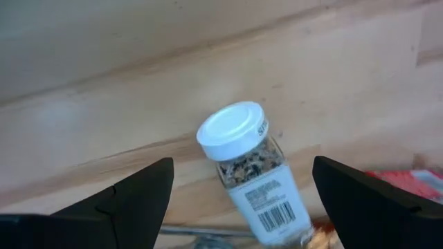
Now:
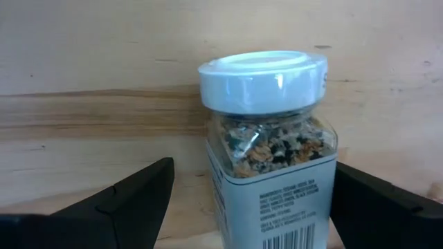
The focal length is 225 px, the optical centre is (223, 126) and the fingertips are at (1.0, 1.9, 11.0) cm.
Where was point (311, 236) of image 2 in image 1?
[289, 208]
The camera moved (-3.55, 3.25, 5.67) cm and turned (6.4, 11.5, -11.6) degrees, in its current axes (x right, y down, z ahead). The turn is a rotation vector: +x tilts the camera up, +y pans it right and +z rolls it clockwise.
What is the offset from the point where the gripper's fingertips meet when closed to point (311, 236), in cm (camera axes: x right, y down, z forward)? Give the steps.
In image 1: (289, 208)
Lens distortion: small
With the camera's turn undone = (289, 208) rotated by (-6.4, -11.5, 11.6) degrees = (224, 242)
Shift in x = 224 - 311 = -87 px
Pixels from centre = 224 - 223 = 1 px
Depth = (focal length × move right - pixels from centre × move ahead) / shift = (225 × (-3.55) - 1 × 5.67) / (-87) = (-798.75 - 5.67) / (-87) = -804.42 / (-87) = 9.2 cm
Right of the camera = (x - centre x) × depth / focal length = (311 - 223) × 9.2 / 225 = 3.6 cm
Down from the camera = (y - centre y) × depth / focal length = (236 - 126) × 9.2 / 225 = 4.5 cm
From the fingertips = (right, down, depth) - fingertips = (3.6, 4.5, 9.2) - (1.0, 1.9, 11.0) = (2.6, 2.6, -1.8) cm
Would the fingertips close on that exact spot? no
